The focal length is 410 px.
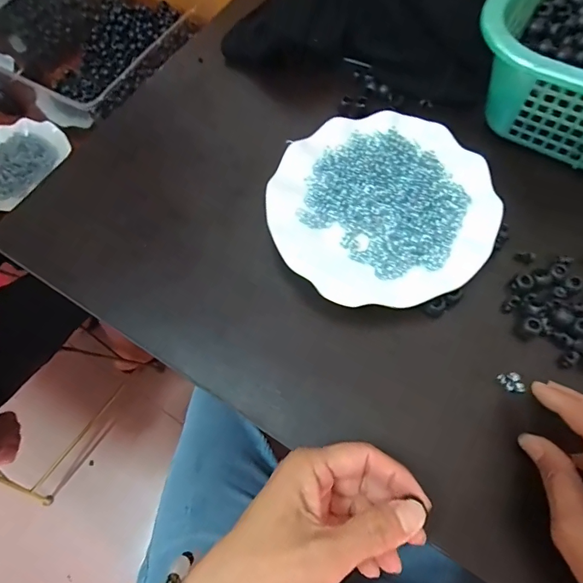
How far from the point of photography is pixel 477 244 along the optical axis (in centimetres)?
32.5

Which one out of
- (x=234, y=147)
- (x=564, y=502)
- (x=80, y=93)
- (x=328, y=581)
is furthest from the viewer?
(x=80, y=93)

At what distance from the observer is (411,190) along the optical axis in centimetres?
35.0

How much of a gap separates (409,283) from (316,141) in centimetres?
15.8

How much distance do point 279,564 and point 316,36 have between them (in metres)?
0.436

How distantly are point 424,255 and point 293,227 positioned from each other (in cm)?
10.8

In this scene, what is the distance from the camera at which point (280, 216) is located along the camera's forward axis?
1.146ft

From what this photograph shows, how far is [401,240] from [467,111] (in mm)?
169

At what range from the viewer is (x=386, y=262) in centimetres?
33.0

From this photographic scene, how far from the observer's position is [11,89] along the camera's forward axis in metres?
0.715

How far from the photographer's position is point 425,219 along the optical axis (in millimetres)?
340

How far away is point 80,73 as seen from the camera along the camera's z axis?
75.4 cm

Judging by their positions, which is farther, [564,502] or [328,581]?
[564,502]

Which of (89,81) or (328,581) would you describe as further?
(89,81)

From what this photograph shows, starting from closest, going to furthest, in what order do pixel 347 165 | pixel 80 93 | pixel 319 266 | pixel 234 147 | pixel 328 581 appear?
1. pixel 328 581
2. pixel 319 266
3. pixel 347 165
4. pixel 234 147
5. pixel 80 93

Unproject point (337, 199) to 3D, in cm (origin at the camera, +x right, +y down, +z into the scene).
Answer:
(4.0, -8.0, 35.8)

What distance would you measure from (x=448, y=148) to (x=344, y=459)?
273 millimetres

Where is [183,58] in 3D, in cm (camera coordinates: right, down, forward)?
(-11.5, -24.7, 43.8)

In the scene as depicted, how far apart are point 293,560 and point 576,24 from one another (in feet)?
1.646

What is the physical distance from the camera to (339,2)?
40.0 centimetres

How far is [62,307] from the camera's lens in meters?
0.665

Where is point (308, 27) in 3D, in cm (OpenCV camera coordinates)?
(1.6, -26.1, 40.8)

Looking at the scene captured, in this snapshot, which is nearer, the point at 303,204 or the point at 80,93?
the point at 303,204
